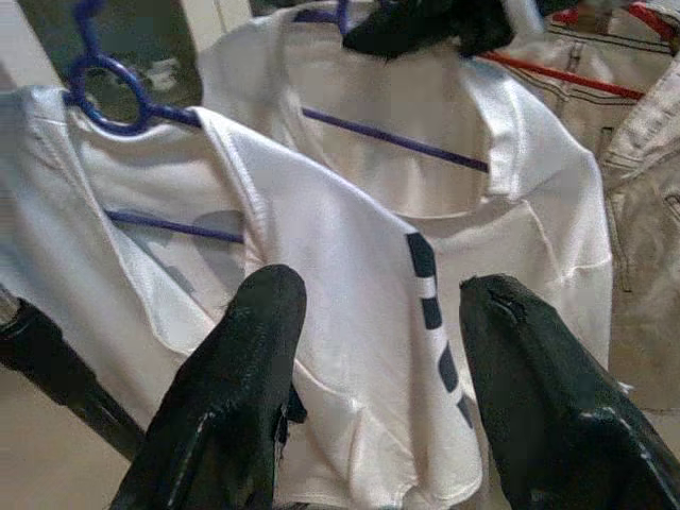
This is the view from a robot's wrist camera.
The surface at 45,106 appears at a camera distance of 8.6 inches.
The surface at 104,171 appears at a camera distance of 9.4 inches.
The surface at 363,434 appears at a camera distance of 13.2 inches.
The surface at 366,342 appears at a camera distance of 11.6 inches.
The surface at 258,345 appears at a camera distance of 2.7 inches.
